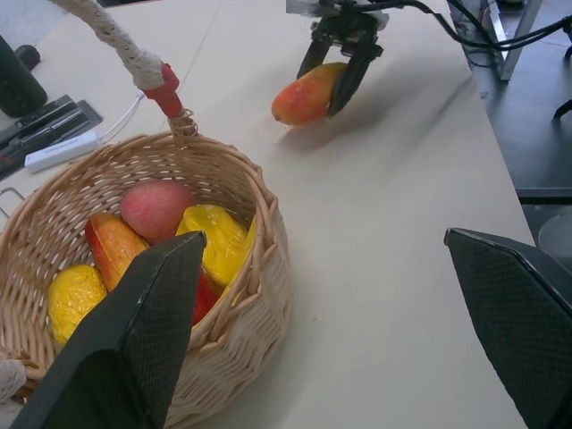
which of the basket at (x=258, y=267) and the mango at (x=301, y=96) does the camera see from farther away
The mango lies farther out.
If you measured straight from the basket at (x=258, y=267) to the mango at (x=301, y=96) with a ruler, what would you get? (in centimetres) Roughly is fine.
Somewhere around 24 centimetres.
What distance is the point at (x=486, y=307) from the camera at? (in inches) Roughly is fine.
The point at (x=486, y=307) sits about 3 inches away.
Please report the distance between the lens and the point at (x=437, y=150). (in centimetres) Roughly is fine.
Around 35 centimetres.
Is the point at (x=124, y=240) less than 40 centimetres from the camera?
yep
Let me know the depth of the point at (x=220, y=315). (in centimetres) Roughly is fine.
That's 17 centimetres.
